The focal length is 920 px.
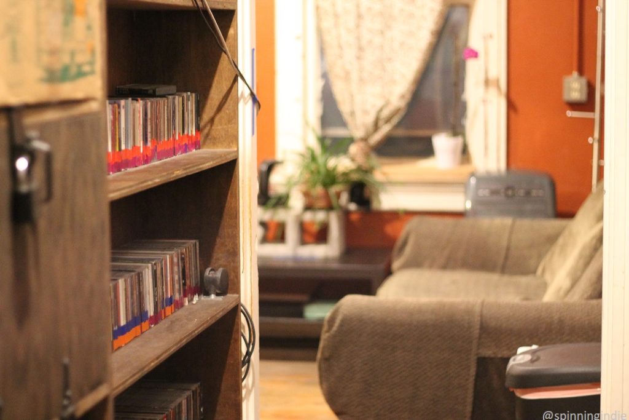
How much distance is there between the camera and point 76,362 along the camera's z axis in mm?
1354

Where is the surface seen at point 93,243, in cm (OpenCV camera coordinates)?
(-34, 5, 141)

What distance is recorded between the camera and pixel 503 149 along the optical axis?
15.3 feet

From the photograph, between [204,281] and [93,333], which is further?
[204,281]

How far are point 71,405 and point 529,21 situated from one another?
370cm

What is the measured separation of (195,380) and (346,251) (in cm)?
241

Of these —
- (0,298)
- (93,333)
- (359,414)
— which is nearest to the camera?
(0,298)

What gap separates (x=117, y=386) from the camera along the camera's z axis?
5.27ft

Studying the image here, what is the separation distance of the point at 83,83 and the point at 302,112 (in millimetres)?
3447

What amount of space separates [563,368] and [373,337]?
2.14ft

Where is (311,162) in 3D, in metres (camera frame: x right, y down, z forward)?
(-0.02, -0.23, 4.56)

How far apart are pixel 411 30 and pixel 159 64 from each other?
2610 millimetres

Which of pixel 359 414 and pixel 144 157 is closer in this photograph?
pixel 144 157

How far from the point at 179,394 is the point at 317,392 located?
6.19 ft

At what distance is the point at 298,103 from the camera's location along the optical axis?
4793 mm

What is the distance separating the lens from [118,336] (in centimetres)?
185

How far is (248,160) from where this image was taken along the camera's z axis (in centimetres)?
234

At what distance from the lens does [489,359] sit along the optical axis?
9.26ft

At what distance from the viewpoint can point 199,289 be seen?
2303 mm

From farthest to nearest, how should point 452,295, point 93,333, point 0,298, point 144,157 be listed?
point 452,295 > point 144,157 > point 93,333 > point 0,298

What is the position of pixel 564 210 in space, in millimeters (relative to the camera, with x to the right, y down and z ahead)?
(1273, 3, 4676)

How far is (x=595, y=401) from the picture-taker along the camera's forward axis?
2439 mm

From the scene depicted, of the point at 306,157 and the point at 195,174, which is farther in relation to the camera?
the point at 306,157
